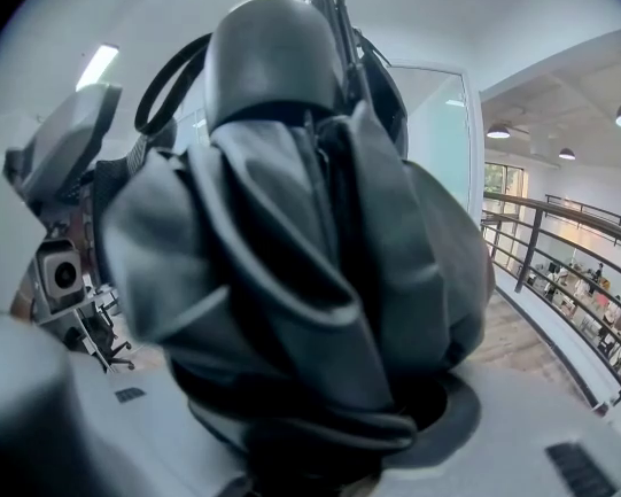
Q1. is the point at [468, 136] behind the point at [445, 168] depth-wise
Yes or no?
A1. no

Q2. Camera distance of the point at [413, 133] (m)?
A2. approx. 2.25 metres

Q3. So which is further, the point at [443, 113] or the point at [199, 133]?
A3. the point at [199, 133]

